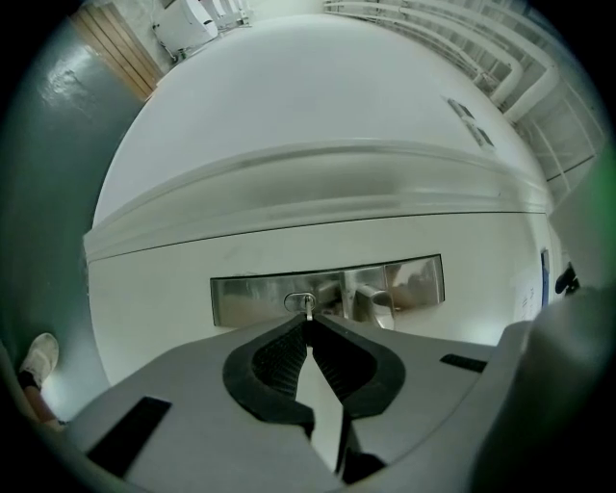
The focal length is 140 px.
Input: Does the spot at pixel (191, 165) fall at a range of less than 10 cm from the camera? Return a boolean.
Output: False
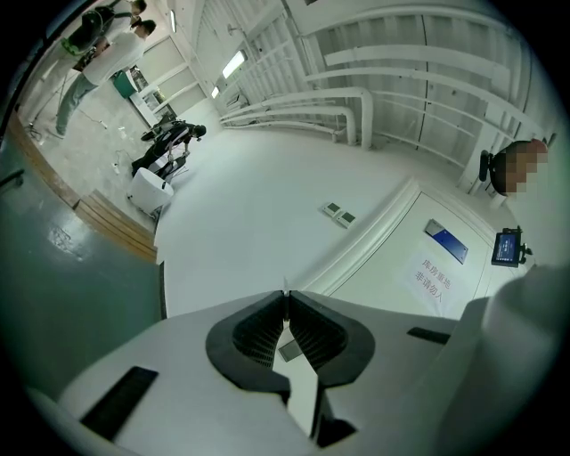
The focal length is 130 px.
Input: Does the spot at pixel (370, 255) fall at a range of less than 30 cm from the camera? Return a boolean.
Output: False
